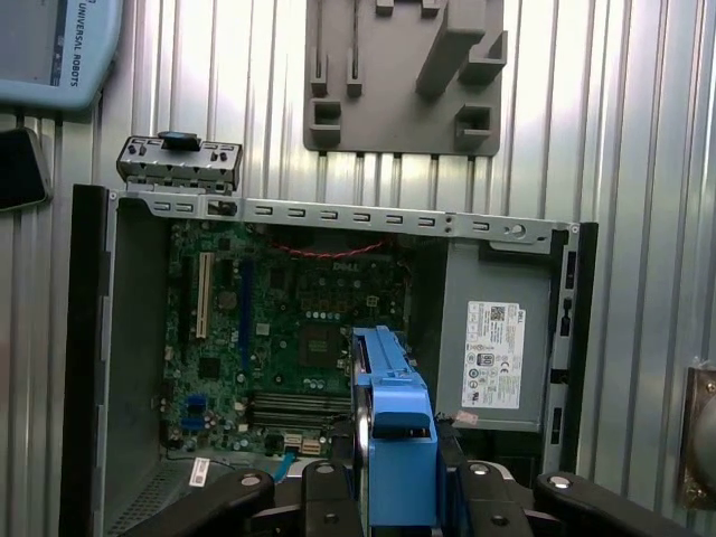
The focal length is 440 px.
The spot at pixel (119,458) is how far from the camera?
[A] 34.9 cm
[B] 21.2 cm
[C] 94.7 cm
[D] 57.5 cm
A

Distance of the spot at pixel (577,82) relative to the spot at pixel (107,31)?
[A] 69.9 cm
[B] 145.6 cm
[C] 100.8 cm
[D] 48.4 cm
D

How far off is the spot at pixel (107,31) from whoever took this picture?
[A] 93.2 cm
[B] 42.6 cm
B

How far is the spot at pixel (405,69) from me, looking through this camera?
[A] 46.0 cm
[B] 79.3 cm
A

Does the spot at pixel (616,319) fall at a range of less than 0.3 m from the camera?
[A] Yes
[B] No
B

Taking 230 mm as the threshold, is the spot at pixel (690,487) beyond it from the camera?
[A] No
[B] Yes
B

